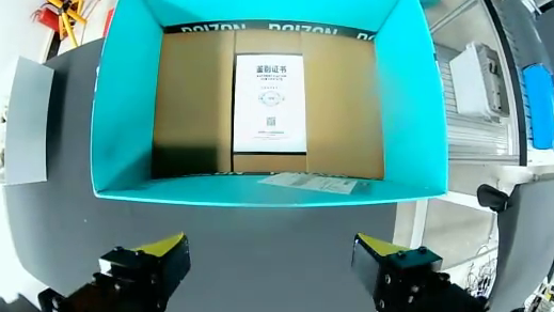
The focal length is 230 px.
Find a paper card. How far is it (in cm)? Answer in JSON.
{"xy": [269, 119], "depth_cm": 34.6}
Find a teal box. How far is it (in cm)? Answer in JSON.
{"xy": [162, 2], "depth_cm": 24.6}
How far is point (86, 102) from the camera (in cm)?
34.0
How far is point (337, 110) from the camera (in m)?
0.346
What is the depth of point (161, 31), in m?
0.323
